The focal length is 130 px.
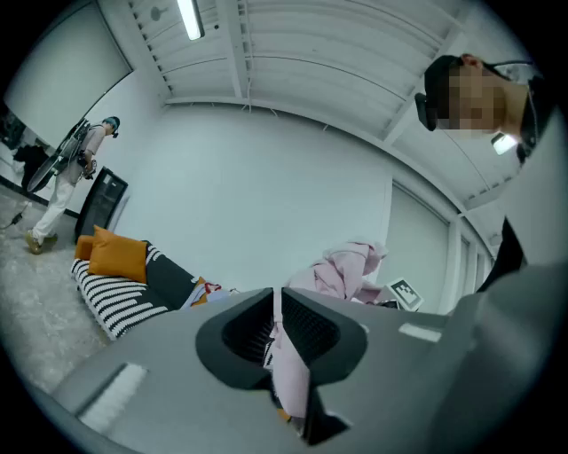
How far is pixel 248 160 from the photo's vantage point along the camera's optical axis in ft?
4.117

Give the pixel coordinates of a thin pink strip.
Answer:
[288, 373]

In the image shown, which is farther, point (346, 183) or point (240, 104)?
point (240, 104)

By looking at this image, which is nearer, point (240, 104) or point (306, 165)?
point (306, 165)

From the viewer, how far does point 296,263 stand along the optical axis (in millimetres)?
1027

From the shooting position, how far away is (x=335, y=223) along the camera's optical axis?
1115 mm

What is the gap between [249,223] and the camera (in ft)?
3.596

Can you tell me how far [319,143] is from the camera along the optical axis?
133.8cm

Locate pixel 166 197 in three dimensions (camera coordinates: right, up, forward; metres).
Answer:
(-1.243, 0.308, 1.144)

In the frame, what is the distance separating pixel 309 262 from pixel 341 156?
1.160m

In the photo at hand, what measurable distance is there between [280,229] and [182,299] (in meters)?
0.965

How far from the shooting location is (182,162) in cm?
125.7

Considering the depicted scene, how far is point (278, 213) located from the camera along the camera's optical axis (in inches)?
44.27

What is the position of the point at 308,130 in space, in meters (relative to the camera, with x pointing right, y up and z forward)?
(0.298, 1.141, 1.387)

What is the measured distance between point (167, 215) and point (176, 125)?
5.221 feet

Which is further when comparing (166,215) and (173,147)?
(173,147)

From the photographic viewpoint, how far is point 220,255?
1021 millimetres

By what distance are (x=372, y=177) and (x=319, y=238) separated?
92.9cm
